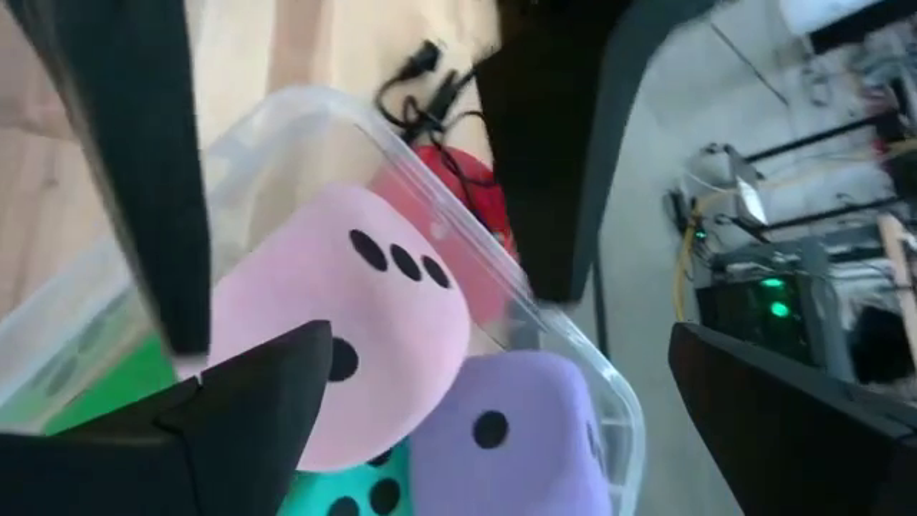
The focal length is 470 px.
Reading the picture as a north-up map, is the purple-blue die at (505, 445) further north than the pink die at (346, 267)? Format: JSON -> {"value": "no"}
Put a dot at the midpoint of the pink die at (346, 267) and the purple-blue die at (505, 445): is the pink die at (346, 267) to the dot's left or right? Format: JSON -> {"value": "left"}
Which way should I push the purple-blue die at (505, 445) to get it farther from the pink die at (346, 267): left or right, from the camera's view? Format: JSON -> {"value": "right"}
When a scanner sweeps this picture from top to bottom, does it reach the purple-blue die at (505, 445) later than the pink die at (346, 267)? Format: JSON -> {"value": "yes"}
